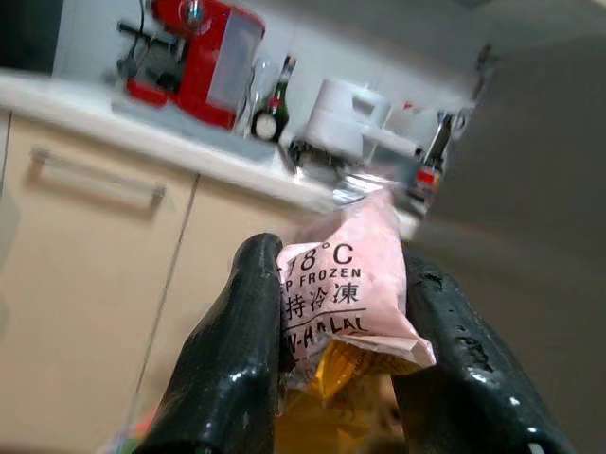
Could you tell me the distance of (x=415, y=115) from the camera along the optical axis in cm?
100.0

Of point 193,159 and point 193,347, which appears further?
point 193,159

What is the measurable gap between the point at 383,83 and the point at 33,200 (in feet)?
3.042

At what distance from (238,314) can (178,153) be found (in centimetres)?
58.1

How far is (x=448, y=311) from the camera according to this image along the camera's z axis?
0.063 metres

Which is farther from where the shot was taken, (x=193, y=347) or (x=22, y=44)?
(x=22, y=44)

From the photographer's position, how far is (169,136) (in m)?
0.604

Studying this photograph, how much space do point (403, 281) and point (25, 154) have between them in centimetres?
68.3

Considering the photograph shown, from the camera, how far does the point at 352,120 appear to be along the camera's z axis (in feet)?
2.977

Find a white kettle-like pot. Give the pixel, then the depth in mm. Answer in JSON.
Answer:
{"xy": [343, 115], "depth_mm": 908}

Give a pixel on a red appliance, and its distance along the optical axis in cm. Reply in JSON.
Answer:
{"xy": [194, 59], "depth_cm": 85.8}

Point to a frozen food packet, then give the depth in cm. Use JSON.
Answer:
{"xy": [349, 285], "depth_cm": 6.8}

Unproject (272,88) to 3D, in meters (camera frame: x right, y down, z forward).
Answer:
(-0.084, -0.358, 1.020)

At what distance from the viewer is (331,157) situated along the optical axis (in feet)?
2.979

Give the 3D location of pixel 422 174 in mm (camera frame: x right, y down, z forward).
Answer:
(304, -123, 980)

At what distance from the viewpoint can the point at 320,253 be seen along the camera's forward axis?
75 mm

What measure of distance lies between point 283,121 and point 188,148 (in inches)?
18.37

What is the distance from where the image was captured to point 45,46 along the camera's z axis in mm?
962

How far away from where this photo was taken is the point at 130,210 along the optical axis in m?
0.630

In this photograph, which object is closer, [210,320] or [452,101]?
[210,320]
